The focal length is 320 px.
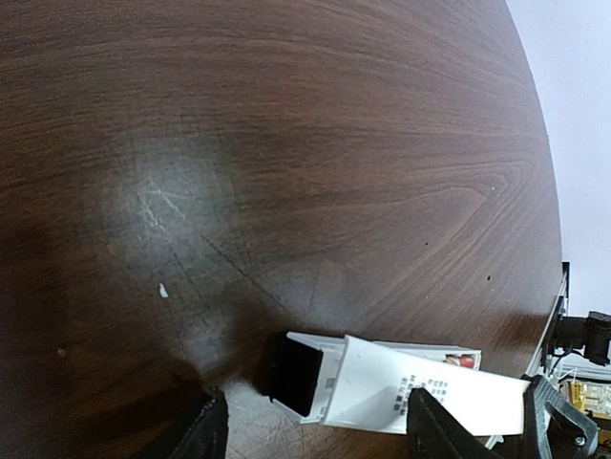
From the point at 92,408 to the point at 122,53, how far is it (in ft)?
0.374

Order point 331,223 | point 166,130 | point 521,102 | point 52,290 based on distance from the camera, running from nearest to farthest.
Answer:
point 52,290 < point 166,130 < point 331,223 < point 521,102

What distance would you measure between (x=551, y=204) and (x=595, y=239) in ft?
0.693

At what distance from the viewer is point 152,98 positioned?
0.292ft

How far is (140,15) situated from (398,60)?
0.151 m

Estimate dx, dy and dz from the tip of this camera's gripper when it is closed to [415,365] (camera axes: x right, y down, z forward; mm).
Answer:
(33, -11, 4)

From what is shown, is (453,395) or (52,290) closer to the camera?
(52,290)

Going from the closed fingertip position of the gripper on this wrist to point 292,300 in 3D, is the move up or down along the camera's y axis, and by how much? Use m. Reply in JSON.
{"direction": "up", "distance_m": 0.029}

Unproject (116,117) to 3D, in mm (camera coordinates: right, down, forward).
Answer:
(-61, -38, 82)

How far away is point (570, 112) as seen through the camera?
1.627ft

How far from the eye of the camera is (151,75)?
88 mm

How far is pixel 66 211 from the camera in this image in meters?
0.073

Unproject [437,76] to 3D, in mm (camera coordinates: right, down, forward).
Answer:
(93, -122, 208)

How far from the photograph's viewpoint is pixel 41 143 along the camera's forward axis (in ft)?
0.221

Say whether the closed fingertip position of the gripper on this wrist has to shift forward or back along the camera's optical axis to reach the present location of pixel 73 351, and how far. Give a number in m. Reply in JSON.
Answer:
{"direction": "back", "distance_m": 0.021}

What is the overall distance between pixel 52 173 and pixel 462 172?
0.793 feet

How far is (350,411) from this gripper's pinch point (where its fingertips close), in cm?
1.1

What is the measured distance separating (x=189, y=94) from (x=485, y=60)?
34.9cm

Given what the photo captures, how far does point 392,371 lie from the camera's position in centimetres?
9.4

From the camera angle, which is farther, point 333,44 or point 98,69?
point 333,44

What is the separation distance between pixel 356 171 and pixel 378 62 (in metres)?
0.074

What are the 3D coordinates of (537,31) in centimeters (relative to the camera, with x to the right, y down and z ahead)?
(48.9, -45.3, 48.2)

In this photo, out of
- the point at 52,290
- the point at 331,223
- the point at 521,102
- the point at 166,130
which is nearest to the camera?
the point at 52,290

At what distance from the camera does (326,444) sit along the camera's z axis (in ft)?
0.429

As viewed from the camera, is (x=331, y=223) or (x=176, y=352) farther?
(x=331, y=223)

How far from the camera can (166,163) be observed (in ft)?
0.305

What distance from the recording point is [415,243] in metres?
0.175
